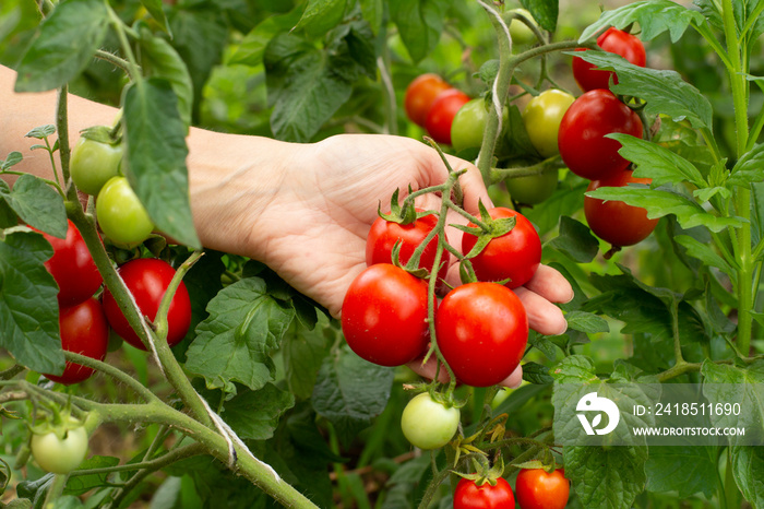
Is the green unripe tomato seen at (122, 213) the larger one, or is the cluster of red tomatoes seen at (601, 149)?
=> the cluster of red tomatoes
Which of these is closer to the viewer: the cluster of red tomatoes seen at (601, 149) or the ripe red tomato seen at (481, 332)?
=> the ripe red tomato
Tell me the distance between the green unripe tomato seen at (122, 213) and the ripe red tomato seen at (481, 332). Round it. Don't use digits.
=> nineteen centimetres
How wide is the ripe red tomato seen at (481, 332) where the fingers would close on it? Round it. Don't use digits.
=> five centimetres
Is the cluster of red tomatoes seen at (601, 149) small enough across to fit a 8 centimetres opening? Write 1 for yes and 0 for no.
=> 1
